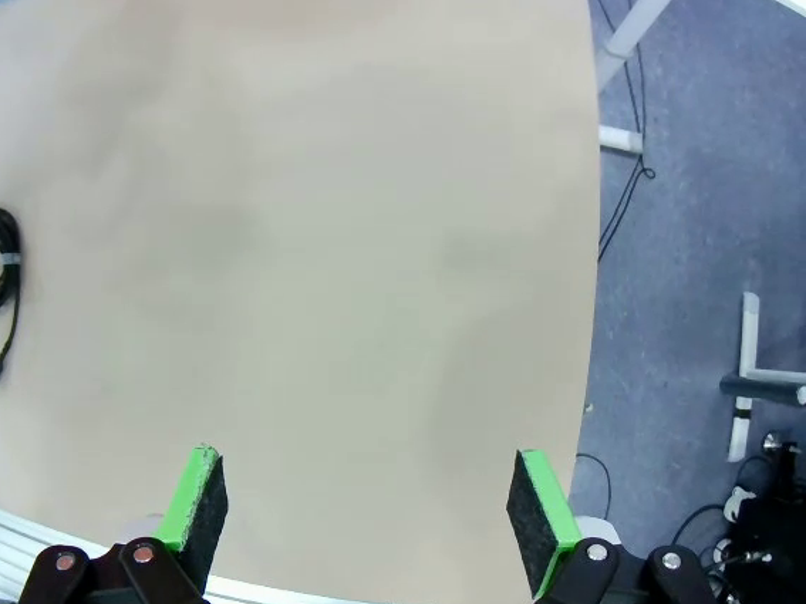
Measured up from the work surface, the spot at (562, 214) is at 0.000 meters.
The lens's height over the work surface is 0.413 meters.
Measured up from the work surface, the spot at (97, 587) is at 0.330 meters.
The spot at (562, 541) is 0.311 meters above the work surface.
